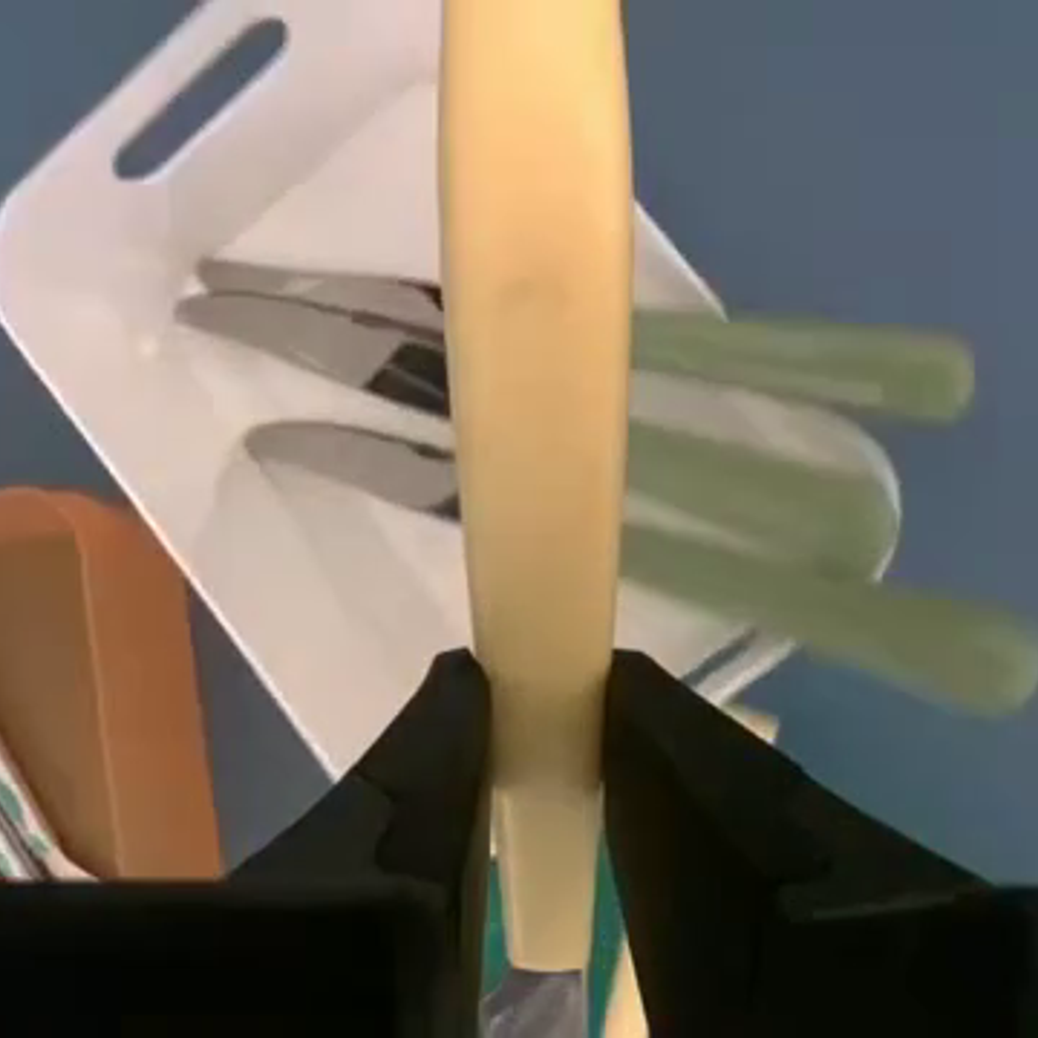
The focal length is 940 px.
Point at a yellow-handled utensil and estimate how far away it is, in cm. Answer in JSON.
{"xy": [529, 344], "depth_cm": 8.9}
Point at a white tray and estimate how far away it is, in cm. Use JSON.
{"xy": [113, 246], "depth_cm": 25.6}
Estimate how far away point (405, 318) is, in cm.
27.1
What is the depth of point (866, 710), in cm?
27.2
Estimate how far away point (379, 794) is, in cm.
7.0
